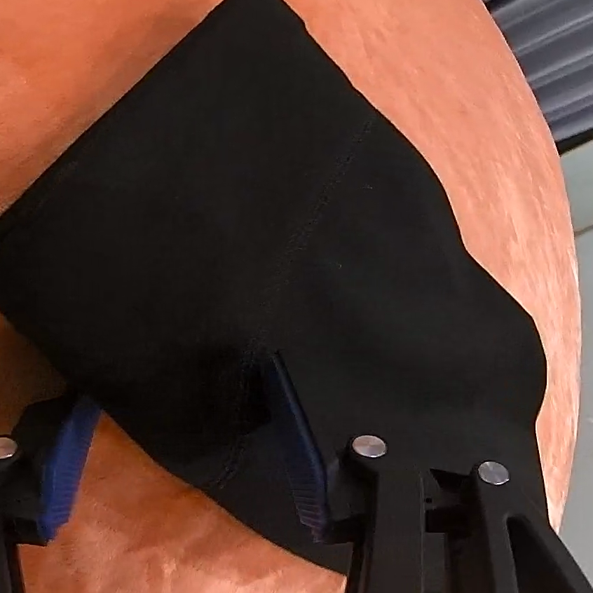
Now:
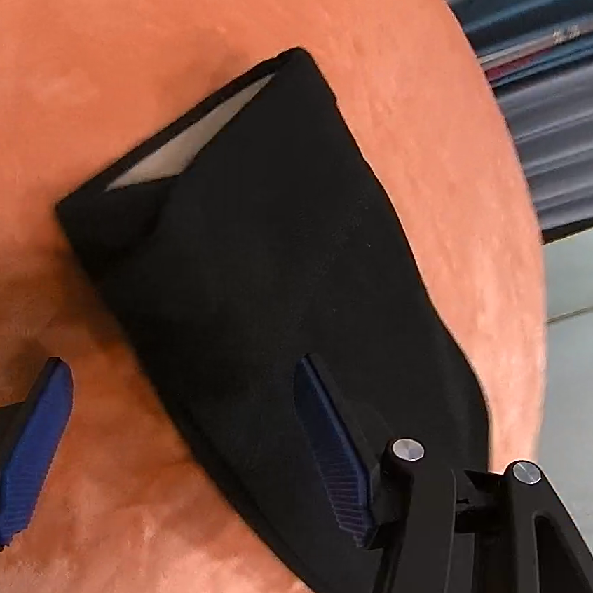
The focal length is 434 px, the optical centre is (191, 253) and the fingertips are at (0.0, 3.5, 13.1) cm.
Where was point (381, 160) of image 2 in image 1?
[383, 93]
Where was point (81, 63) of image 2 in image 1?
[6, 48]
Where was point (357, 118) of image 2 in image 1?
[349, 51]
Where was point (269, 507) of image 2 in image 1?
[266, 514]
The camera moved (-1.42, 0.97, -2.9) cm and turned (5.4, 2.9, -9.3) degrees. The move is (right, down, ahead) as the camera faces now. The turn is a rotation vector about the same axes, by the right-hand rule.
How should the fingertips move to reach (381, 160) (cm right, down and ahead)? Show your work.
In image 1: (383, 93)
Lens distortion: too large to triangulate
Depth by eye ≈ 31.1 cm
Right of the camera ≈ 14.8 cm
Down from the camera ≈ -7.3 cm
Offset = (right, down, depth) − fingertips = (14.8, -7.3, 31.1) − (0.0, 3.5, 13.1) = (14.8, -10.8, 18.0) cm
Would the fingertips close on that exact spot? no
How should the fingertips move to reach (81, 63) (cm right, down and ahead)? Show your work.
In image 1: (6, 48)
Lens distortion: too large to triangulate
Depth by eye ≈ 15.3 cm
Right of the camera ≈ -4.3 cm
Down from the camera ≈ -7.4 cm
Offset = (right, down, depth) − fingertips = (-4.3, -7.4, 15.3) − (0.0, 3.5, 13.1) = (-4.3, -10.9, 2.2) cm
Would the fingertips close on that exact spot? no
